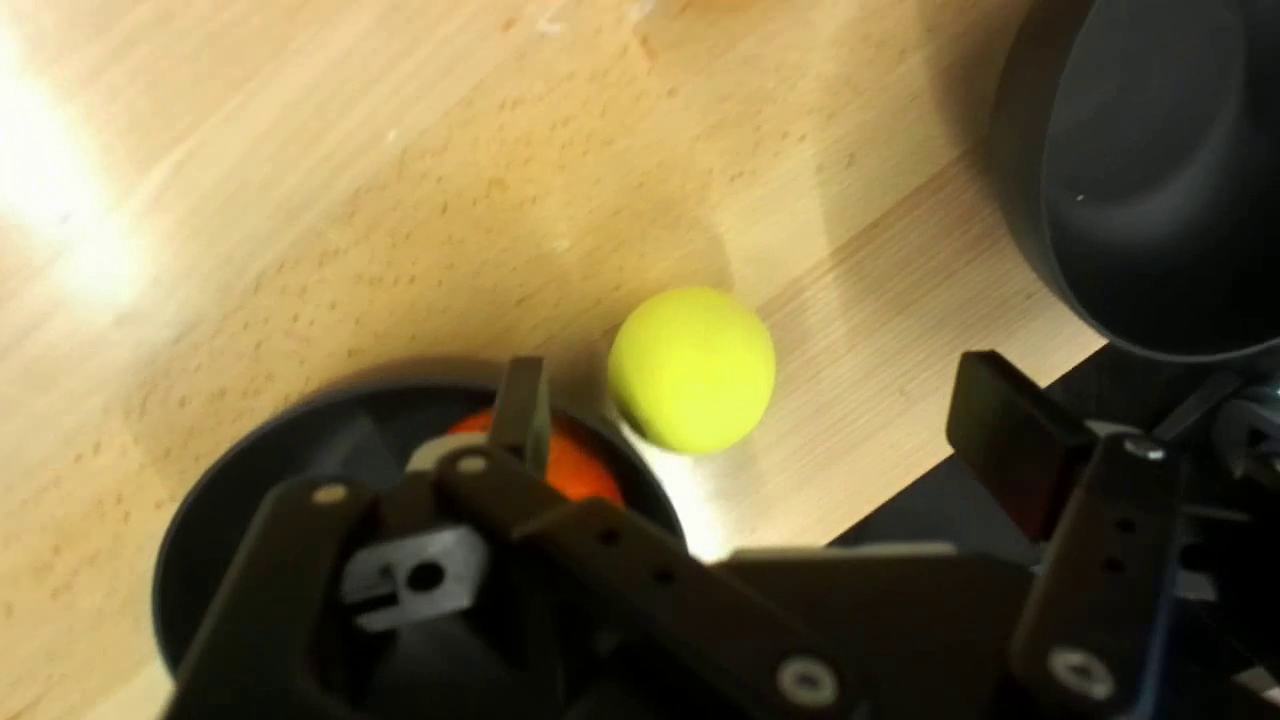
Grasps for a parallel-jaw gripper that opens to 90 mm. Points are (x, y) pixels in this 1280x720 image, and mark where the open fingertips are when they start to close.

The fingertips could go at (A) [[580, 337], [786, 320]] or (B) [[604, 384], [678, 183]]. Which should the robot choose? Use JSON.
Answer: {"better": "A", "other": "finger_hits_object"}

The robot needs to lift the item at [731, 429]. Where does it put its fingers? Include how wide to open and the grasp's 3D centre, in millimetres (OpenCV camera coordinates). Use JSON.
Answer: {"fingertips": [[587, 414], [779, 300]], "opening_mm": 81, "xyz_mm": [14, -2, 265]}

